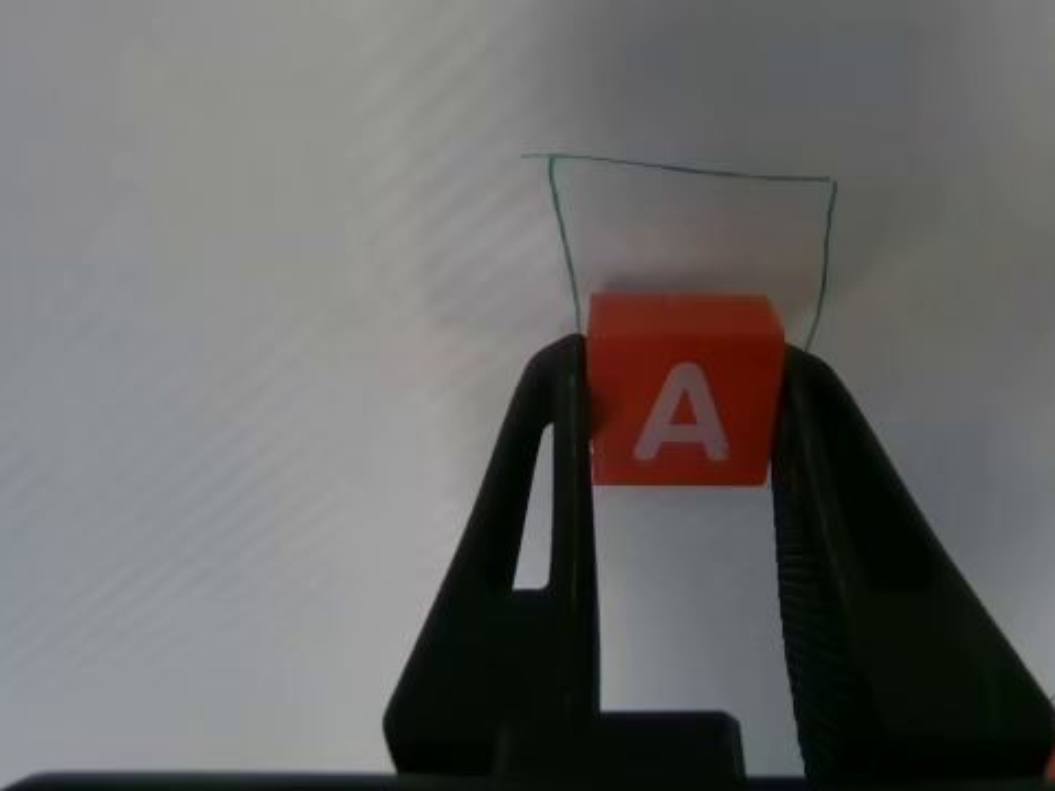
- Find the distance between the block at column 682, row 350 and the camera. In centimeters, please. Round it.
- 11 centimeters
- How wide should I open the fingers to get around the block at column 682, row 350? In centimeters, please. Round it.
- 3 centimeters
